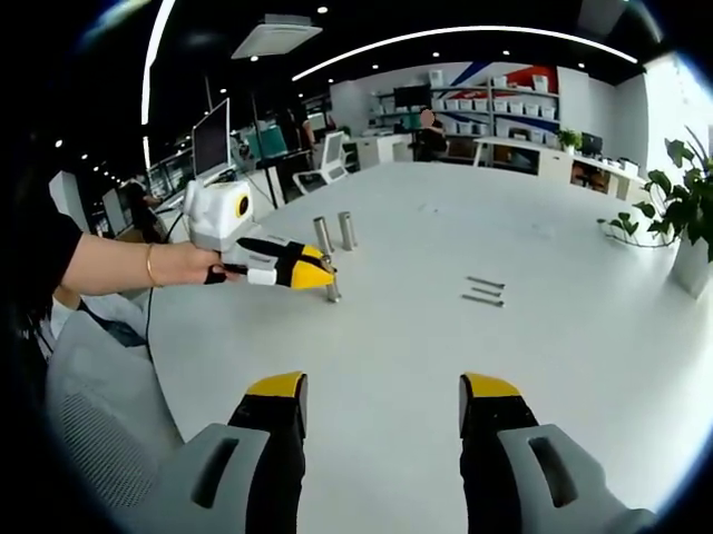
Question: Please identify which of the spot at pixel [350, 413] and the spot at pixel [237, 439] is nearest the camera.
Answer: spot at pixel [237, 439]

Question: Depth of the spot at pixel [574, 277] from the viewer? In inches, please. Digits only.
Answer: 10.1

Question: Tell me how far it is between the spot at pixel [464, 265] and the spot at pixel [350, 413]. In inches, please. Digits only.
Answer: 9.7

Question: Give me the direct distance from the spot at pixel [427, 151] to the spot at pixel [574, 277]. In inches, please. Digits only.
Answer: 172.7

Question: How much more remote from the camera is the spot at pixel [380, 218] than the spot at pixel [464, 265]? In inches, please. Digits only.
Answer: 6.8

